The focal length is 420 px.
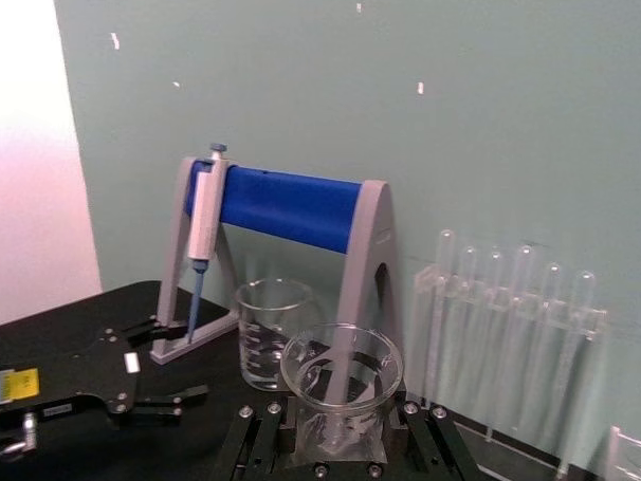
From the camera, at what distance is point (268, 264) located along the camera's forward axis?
2.080 feet

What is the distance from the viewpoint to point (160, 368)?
0.547m

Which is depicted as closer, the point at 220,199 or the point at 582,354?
the point at 582,354

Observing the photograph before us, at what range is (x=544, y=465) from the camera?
0.405 m

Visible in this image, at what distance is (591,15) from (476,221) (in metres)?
0.192

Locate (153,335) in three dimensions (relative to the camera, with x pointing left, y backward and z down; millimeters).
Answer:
(155, -386, 89)

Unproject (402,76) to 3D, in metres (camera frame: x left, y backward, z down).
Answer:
(-0.085, -0.430, -0.170)

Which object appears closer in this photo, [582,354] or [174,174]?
[582,354]

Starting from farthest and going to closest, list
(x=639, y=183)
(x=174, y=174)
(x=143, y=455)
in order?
(x=174, y=174) > (x=143, y=455) > (x=639, y=183)

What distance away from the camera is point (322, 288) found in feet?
1.890

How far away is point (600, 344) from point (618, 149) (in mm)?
174

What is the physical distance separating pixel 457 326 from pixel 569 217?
157 millimetres

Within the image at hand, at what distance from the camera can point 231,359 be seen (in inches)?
22.48

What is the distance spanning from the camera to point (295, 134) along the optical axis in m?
0.535

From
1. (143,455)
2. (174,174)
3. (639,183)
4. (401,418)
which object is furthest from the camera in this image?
(174,174)

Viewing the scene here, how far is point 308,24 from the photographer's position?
484 millimetres

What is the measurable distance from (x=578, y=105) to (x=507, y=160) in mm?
70

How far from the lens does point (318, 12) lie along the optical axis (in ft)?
1.551

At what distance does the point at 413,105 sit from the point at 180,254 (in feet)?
1.074

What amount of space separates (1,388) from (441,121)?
43.6 centimetres

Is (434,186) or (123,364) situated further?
(434,186)

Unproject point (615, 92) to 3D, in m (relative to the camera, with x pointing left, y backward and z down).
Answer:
(-0.232, -0.326, -0.117)

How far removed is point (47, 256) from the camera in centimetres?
90.8
